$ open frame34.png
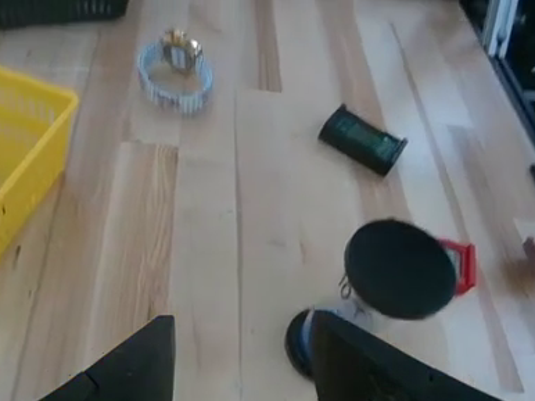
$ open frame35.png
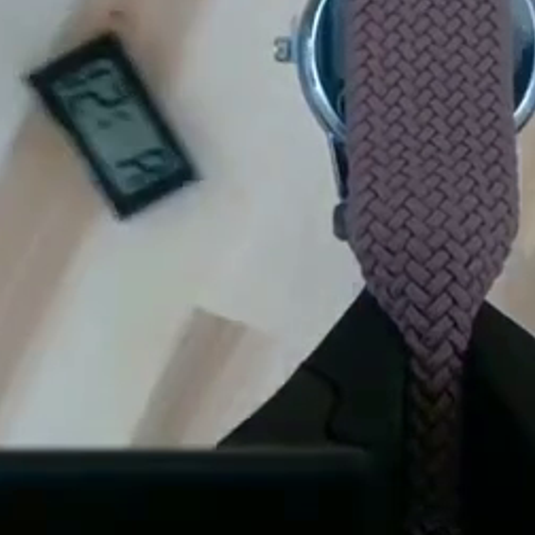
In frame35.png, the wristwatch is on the right.
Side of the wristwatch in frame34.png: left.
